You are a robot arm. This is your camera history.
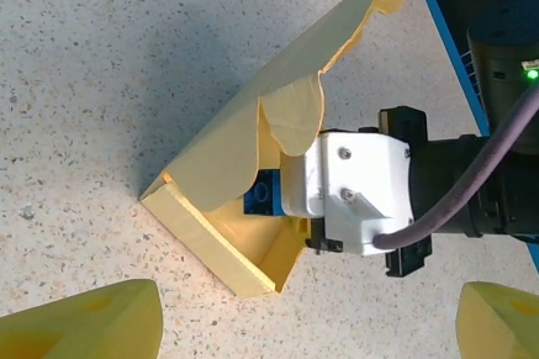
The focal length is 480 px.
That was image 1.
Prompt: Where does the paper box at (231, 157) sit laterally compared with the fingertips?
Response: Left: 4.1 cm.

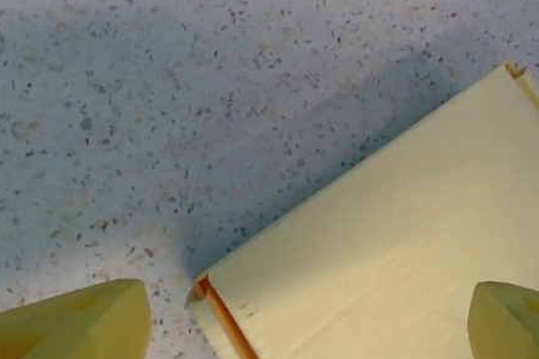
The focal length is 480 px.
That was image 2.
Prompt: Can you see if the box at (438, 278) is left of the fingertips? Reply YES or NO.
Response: NO.

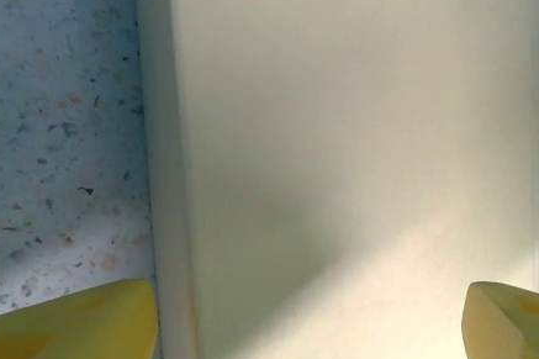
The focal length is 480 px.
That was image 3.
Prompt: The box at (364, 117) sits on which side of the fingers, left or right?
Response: Right.

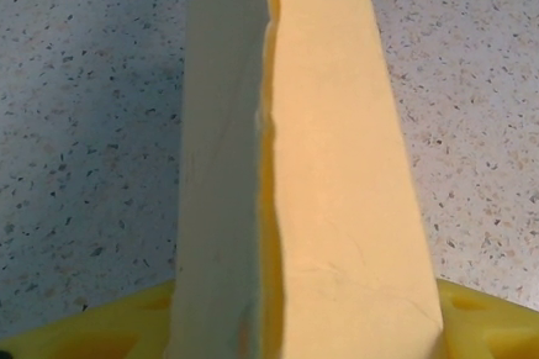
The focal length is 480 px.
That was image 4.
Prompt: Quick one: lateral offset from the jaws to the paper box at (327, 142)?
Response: Right: 0.3 cm.

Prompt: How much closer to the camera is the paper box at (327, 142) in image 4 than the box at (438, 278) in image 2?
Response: 8.2 cm.

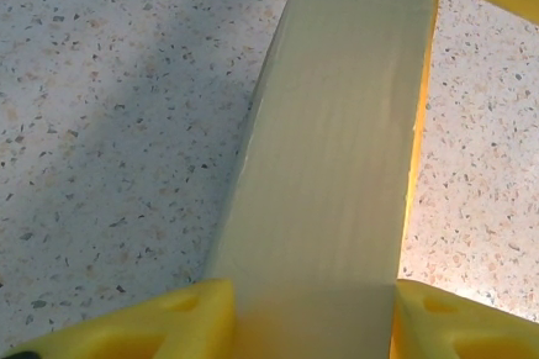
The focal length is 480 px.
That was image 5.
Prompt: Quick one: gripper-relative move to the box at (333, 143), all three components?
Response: Right: 0.5 cm, up: 2.4 cm, forward: 2.1 cm.

